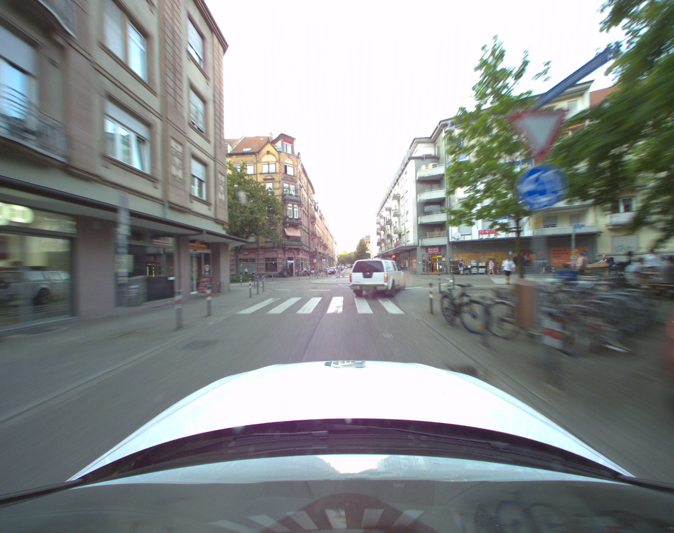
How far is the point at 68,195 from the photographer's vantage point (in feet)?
18.7

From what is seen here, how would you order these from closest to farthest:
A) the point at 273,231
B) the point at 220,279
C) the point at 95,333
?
the point at 95,333 → the point at 220,279 → the point at 273,231

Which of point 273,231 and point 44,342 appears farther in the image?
point 273,231

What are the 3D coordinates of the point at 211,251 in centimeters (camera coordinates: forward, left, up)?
(1479, 763, 76)

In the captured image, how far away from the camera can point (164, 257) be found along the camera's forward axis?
1098 centimetres

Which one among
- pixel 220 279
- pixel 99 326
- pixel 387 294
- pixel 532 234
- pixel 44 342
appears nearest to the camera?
pixel 44 342

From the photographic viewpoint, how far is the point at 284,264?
3755 centimetres

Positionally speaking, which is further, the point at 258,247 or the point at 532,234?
the point at 258,247

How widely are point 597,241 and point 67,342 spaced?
115 ft

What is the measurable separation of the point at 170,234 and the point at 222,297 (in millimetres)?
3610

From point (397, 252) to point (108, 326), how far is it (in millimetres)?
41142

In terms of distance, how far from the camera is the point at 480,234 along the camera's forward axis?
2778cm

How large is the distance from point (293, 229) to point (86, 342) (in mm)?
33955

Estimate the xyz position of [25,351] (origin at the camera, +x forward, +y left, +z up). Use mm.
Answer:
(4642, 5827, -1565)

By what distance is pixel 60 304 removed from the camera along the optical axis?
278 inches

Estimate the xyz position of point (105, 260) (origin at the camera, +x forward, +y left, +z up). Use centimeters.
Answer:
(778, 727, 12)

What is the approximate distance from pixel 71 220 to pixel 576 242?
34638 mm

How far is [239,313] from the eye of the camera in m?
8.12

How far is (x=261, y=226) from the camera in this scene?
33872mm

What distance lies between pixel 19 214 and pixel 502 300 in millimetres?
13238

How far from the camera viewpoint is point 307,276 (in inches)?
1542

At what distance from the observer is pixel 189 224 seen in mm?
12184

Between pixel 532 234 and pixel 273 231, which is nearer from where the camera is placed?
pixel 532 234
